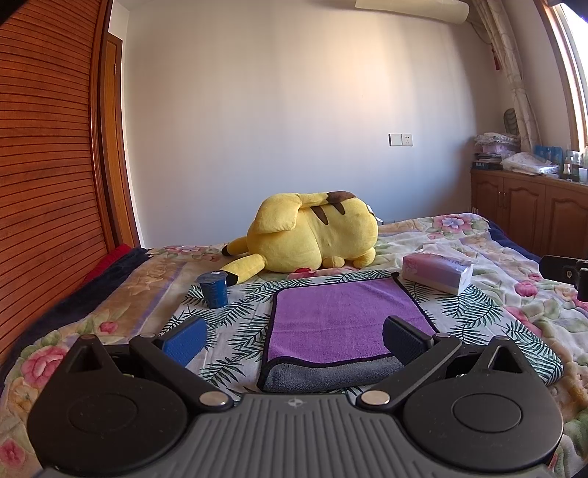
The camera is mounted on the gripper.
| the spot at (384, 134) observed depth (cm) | 165.0 |
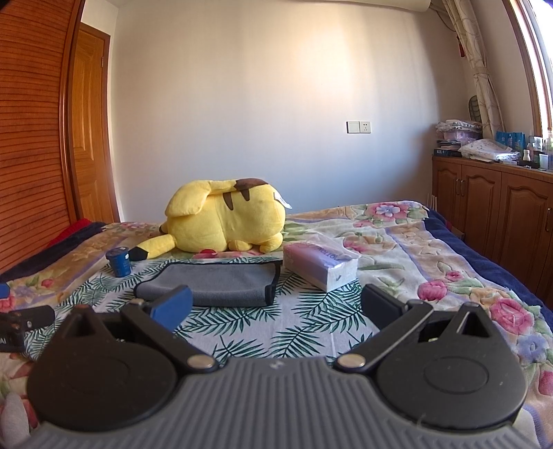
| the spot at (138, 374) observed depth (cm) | 4.7 |
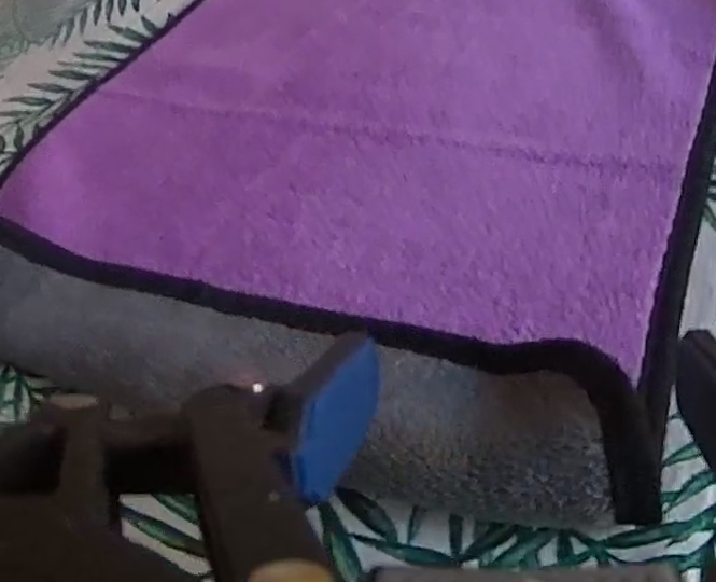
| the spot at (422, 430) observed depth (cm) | 20.2 |
